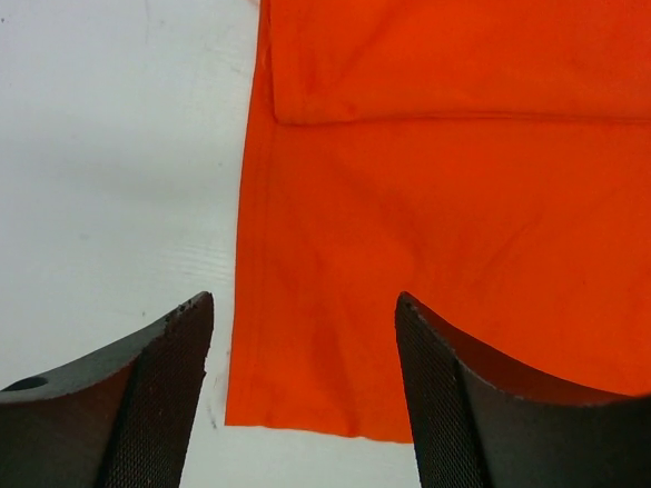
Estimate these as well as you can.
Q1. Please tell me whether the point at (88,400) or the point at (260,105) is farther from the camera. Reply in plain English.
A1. Comparing the point at (260,105) and the point at (88,400), the more distant object is the point at (260,105).

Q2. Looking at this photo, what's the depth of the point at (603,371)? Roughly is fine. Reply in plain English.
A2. The depth at the point at (603,371) is 28 cm.

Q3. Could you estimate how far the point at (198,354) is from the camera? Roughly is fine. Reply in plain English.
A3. The distance from the camera to the point at (198,354) comes out to 13 cm.

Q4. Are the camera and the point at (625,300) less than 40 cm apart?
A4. Yes

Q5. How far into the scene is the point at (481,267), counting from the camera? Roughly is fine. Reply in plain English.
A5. The point at (481,267) has a depth from the camera of 27 cm.

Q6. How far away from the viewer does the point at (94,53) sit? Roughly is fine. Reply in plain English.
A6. The distance from the camera to the point at (94,53) is 25 cm.

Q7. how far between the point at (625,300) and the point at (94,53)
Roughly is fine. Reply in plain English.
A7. The vector from the point at (625,300) to the point at (94,53) has a length of 36 cm.

